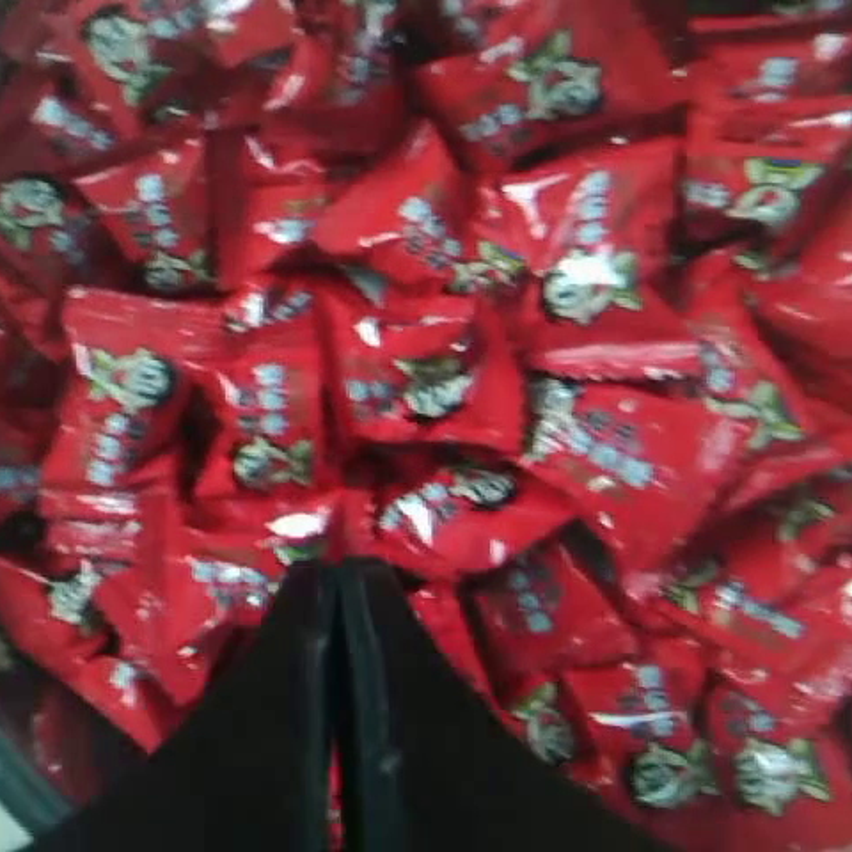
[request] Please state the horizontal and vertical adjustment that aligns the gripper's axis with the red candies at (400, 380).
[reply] right: 1.1 centimetres; up: 2.0 centimetres
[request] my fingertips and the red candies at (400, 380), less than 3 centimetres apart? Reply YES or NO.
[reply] NO
